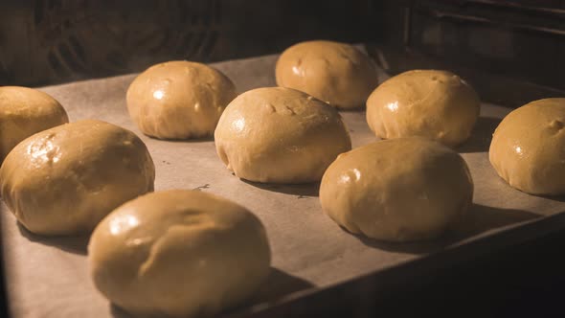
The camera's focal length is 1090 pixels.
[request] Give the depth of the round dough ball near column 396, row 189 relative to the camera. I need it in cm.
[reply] It's roughly 58.9 cm from the lens.
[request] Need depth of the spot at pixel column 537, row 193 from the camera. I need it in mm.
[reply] Roughly 651 mm.
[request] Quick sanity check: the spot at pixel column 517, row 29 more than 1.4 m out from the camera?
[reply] no
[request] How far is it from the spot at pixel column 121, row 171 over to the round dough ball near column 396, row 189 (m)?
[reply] About 0.155 m, straight-line.
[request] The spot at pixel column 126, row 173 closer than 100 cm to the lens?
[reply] yes
